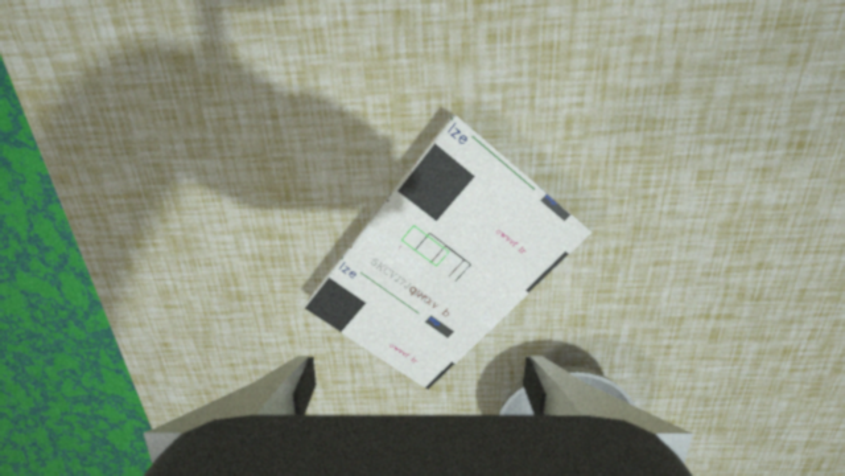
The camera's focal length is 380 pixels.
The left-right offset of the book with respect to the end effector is 17 millimetres right.
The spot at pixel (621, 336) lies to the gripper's right.
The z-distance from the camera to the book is 257 millimetres.
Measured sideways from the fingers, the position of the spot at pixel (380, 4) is 23 millimetres left.
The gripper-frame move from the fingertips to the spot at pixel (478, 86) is 37 millimetres right, 95 millimetres up and 155 millimetres forward.
